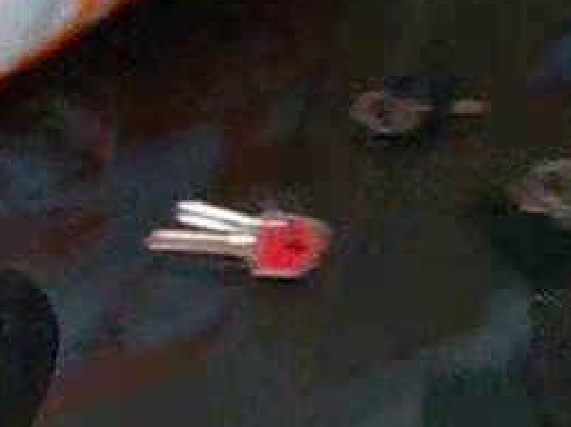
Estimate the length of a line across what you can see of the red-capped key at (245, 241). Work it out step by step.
Actual span ≈ 5.4 cm
Opposite edges: (157, 230), (323, 251)
Span in pixels = √((323 − 157)² + (251 − 230)²) = 167 px
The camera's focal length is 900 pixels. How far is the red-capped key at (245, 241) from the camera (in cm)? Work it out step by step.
Distance = focal length × actual span ÷ span in pixels = 900 × 5.4 ÷ 167 = 29.1 cm
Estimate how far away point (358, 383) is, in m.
0.276
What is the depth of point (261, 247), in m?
0.287
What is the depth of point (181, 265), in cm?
29.3
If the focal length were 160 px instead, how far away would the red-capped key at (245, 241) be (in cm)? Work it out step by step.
Distance = focal length × actual span ÷ span in pixels = 160 × 5.4 ÷ 167 = 5.2 cm
